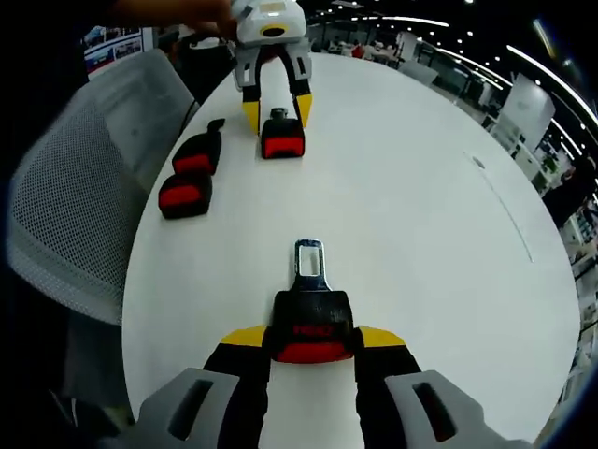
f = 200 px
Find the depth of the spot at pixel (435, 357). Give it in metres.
0.117m

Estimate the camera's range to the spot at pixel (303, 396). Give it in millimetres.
103mm

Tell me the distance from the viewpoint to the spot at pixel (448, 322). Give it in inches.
5.3in

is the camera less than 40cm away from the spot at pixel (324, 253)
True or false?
true

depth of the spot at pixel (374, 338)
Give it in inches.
3.4in

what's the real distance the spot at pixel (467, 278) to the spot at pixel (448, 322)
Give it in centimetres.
6.1cm

